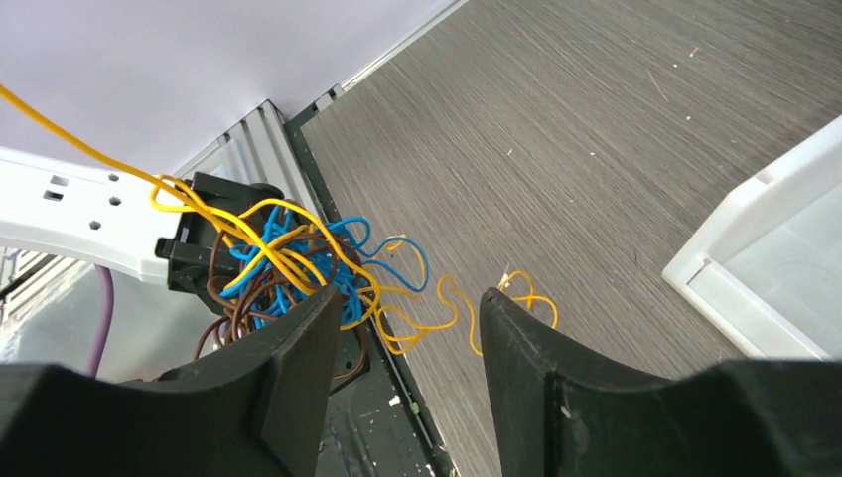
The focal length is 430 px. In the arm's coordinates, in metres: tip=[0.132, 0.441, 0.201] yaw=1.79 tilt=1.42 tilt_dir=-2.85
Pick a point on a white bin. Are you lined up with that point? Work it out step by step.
White bin: pixel (756, 268)
Going straight down, the gripper lands at: (518, 394)
Error right in the image ≈ 0.158 m
Error up in the image ≈ 0.061 m
Image right, in the arm's axes = (cos(yaw), sin(yaw)) = (cos(1.79), sin(1.79)) = (-0.217, 0.976)
Image up, in the arm's axes = (-sin(yaw), cos(yaw)) = (-0.976, -0.217)
Move = error right × image right + error up × image up = 0.158 × (-0.217, 0.976) + 0.061 × (-0.976, -0.217) = (-0.094, 0.141) m
Goal = tip + move = (0.132, 0.441) + (-0.094, 0.141) = (0.038, 0.582) m
Distance to move = √((-0.094)² + 0.141²) = 0.169 m
Lined up (within 0.02 m)? 0.169 ≥ 0.02, so no
